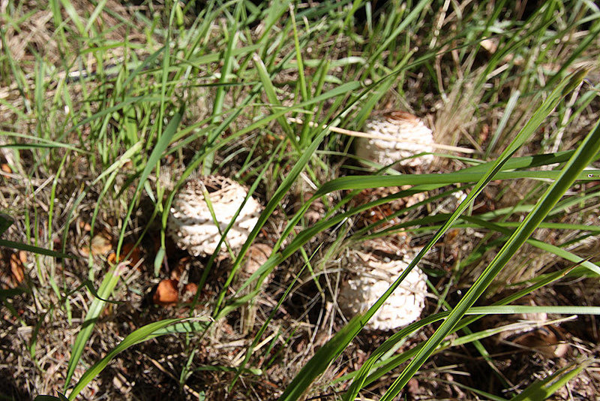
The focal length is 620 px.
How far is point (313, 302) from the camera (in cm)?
46.2
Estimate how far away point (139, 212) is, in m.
0.48
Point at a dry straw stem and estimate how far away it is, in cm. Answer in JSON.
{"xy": [380, 137], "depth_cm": 48.9}
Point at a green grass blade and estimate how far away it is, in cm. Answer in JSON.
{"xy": [151, 166], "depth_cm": 41.2}
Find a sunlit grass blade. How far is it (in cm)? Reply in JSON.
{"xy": [91, 319], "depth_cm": 39.5}
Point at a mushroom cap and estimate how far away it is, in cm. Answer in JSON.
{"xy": [200, 218], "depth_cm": 45.1}
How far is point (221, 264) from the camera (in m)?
0.48
